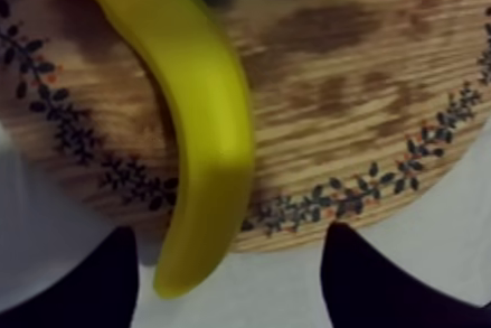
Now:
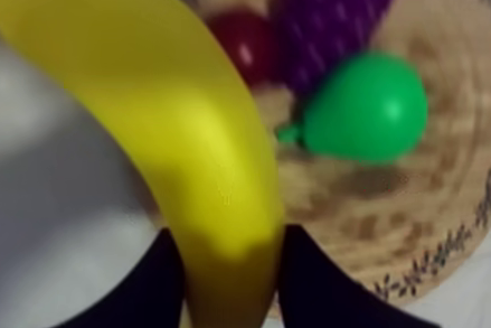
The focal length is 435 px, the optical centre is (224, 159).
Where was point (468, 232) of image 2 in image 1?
[475, 93]
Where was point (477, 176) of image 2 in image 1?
[472, 13]
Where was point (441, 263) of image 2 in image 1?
[446, 139]
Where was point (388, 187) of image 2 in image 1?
[351, 33]
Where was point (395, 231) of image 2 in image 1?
[372, 97]
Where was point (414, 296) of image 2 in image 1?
[416, 190]
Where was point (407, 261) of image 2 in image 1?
[398, 140]
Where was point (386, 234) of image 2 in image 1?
[360, 103]
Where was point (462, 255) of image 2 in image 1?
[473, 126]
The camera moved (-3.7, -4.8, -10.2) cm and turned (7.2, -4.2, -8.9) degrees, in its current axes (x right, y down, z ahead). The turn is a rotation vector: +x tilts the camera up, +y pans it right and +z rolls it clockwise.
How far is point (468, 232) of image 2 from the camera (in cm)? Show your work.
In image 1: (475, 93)
Lens distortion: too large to triangulate
Estimated depth ≈ 31.9 cm
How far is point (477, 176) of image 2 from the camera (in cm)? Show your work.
In image 1: (472, 13)
Lens distortion: too large to triangulate
Estimated depth ≈ 31.4 cm
